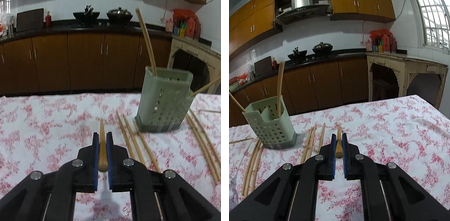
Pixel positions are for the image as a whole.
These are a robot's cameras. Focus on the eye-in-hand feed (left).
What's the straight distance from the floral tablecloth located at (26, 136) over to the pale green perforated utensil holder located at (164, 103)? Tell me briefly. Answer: That's roughly 32.4 centimetres.
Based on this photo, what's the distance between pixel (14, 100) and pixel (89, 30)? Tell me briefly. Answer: Around 108.9 centimetres.
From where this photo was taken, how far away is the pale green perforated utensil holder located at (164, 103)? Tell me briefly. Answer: 27.2 centimetres, roughly.
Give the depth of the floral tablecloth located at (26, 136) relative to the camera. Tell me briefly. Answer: It's roughly 27.2 centimetres from the lens.
